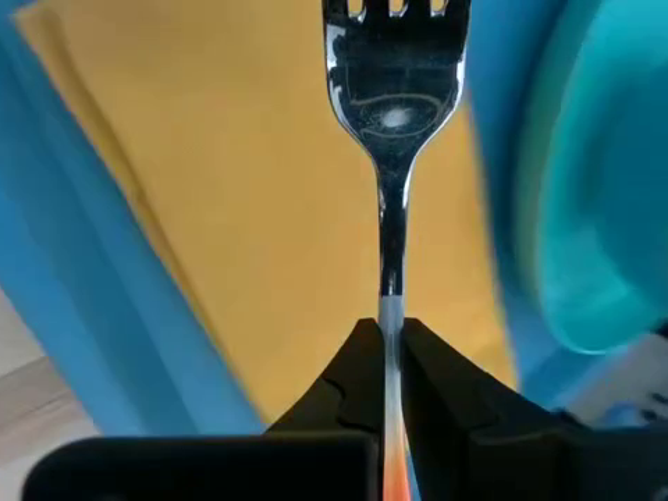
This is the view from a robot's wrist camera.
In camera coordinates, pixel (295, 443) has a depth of 1.4 inches.
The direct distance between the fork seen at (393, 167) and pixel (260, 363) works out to 4.5 inches.
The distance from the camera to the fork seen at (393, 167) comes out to 3.6 inches.
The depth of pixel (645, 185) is 8.1 inches.
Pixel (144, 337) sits 6.0 inches from the camera.
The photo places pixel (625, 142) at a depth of 8.6 inches.
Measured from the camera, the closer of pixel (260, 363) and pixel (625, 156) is pixel (260, 363).
